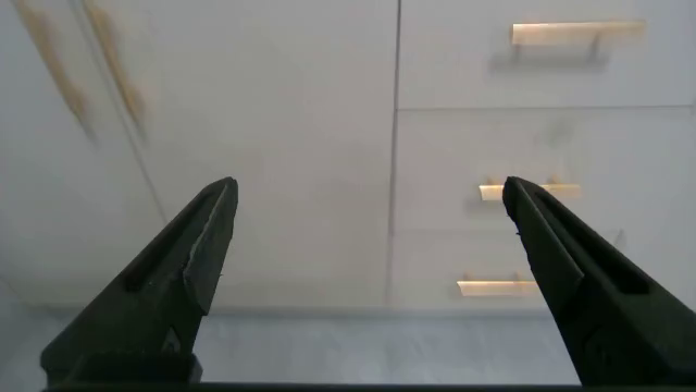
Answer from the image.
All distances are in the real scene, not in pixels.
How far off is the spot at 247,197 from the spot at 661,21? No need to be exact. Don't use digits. Sixty-seven centimetres
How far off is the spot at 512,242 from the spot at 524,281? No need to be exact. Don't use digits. Twelve centimetres
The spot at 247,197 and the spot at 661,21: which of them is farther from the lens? The spot at 247,197
